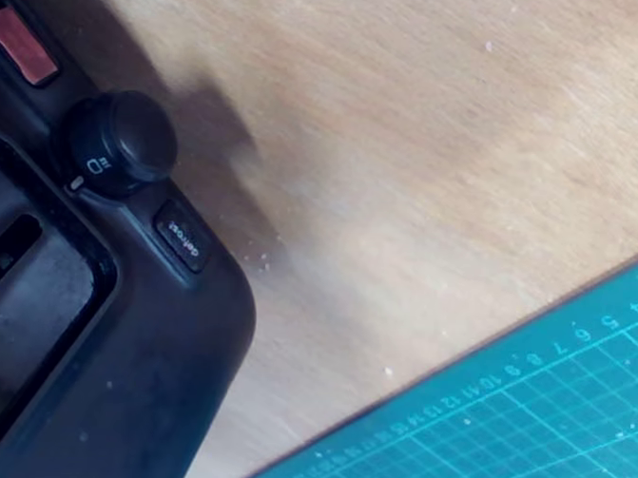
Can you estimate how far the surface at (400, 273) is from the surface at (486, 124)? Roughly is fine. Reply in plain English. ~4 in
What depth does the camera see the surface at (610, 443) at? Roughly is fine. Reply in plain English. 14 in or so.
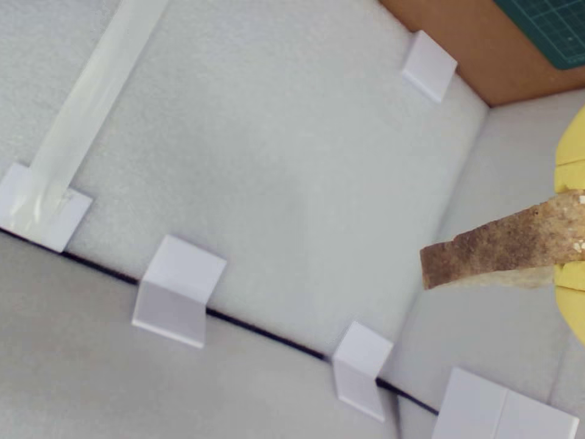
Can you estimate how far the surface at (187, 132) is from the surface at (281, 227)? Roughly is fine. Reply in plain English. ~6 in
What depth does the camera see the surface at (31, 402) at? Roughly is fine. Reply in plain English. 12 in or so.
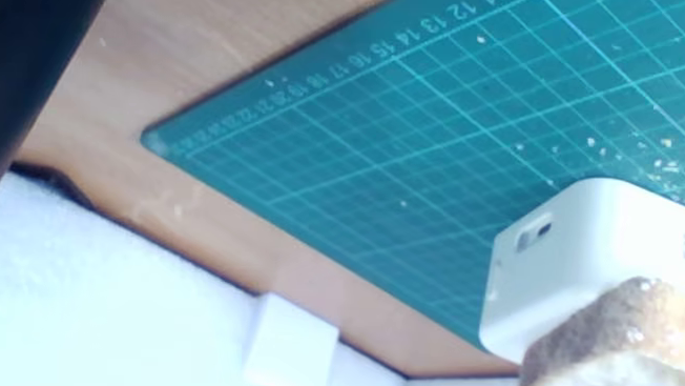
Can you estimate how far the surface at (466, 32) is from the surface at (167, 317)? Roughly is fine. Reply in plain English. ~14 in
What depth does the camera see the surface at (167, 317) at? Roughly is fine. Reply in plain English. 23 in or so.
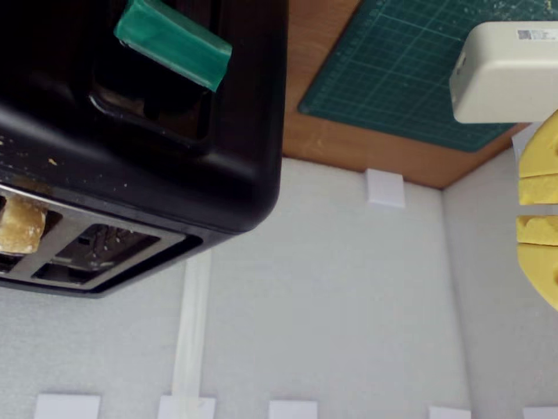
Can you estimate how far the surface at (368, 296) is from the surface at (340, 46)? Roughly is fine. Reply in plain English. ~15 in
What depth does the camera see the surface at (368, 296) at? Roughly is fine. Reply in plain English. 28 in or so.
